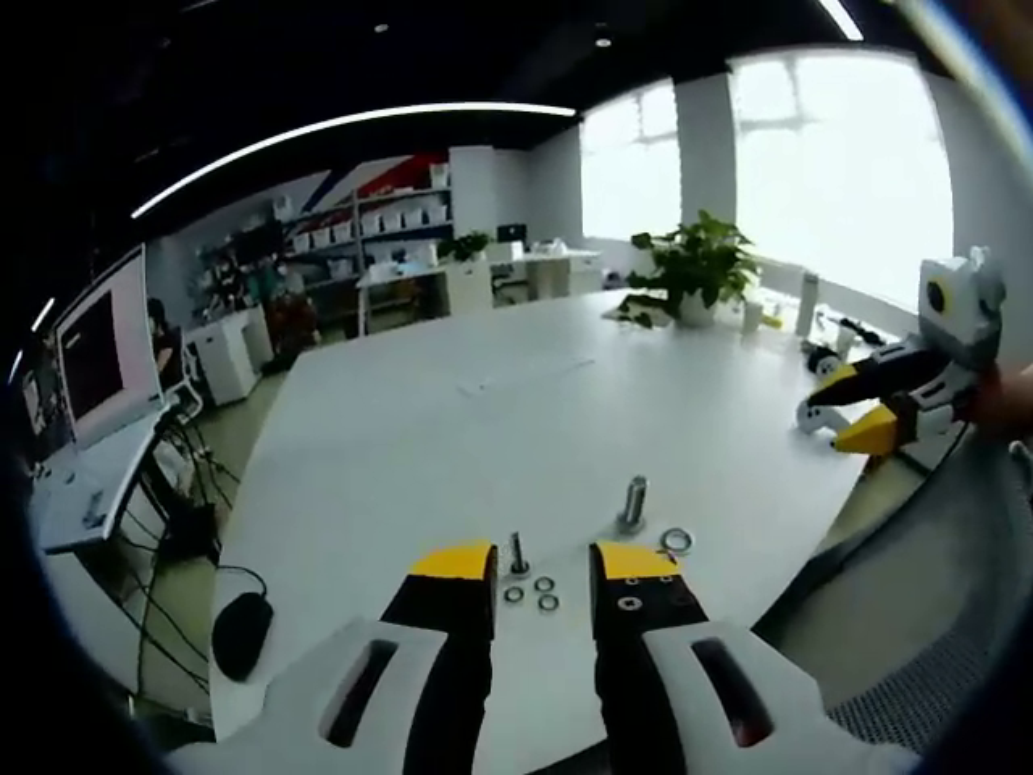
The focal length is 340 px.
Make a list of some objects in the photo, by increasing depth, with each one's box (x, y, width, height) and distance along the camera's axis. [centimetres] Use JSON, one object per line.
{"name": "metal ring washer", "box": [660, 528, 34, 27], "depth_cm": 31.8}
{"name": "metal bolt", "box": [617, 475, 30, 59], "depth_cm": 33.6}
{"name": "green potted plant", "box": [620, 210, 139, 116], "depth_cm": 83.9}
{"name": "white cabinet", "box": [444, 260, 50, 55], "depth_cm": 294.6}
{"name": "green potted plant", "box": [437, 231, 54, 32], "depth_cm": 320.6}
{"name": "white storage bin", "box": [332, 220, 20, 24], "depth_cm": 403.4}
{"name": "white storage bin", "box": [362, 213, 21, 23], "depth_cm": 415.4}
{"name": "white storage bin", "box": [429, 163, 20, 26], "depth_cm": 433.8}
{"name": "white storage bin", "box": [404, 207, 20, 22], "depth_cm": 438.9}
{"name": "white storage bin", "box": [428, 205, 21, 19], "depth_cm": 455.4}

